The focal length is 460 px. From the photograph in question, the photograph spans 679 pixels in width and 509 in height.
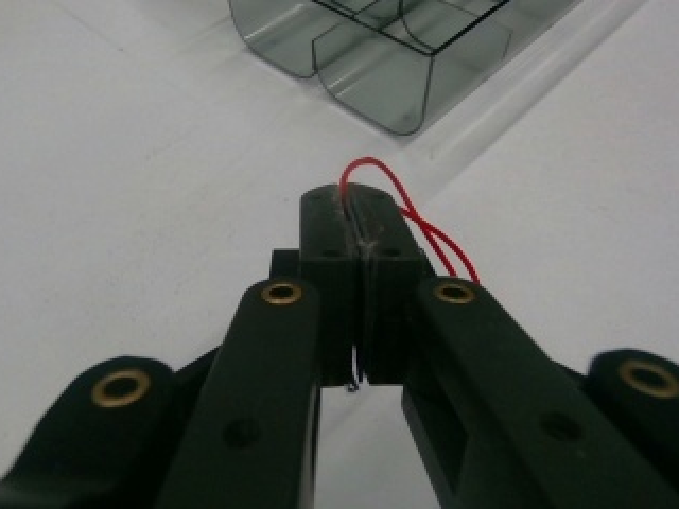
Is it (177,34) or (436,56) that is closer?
(436,56)

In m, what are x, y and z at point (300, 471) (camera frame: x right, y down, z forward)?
(-0.004, 0.023, 0.048)

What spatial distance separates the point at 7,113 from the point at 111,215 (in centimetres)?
9.6

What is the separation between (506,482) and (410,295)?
0.037 metres

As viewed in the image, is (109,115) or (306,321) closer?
(306,321)

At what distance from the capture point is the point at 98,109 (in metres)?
0.220

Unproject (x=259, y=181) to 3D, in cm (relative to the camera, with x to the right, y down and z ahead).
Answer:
(-3.4, -3.1, 19.3)

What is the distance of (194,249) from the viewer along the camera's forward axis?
17.5 cm

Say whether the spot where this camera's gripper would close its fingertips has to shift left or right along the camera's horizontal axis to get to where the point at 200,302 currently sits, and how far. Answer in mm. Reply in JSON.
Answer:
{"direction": "left", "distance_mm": 49}

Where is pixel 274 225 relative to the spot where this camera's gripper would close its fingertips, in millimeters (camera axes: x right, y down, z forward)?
(-25, -7, 72)

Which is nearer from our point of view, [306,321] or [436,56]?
[306,321]

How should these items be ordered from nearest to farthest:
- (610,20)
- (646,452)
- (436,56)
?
(646,452), (436,56), (610,20)

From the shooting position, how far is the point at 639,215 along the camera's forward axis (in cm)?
17.9

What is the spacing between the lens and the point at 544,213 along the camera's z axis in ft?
0.591

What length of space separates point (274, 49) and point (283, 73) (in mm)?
17

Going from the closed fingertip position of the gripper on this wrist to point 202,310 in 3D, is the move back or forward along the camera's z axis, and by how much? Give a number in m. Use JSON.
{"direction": "forward", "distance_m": 0.053}

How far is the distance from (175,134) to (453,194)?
127 millimetres

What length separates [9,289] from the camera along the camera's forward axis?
166 mm

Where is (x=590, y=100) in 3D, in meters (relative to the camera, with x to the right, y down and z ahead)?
(0.114, -0.070, 0.213)

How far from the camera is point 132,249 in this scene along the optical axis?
0.175 m

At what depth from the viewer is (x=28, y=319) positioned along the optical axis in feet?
0.524

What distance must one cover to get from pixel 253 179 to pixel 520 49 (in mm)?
150

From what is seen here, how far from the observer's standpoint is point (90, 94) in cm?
22.6

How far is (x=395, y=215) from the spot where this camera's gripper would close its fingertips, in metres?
0.014

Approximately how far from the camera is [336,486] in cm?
13.1

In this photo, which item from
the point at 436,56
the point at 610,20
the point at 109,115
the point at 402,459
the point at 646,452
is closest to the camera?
the point at 646,452

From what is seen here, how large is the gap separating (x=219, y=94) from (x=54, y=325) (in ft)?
0.425
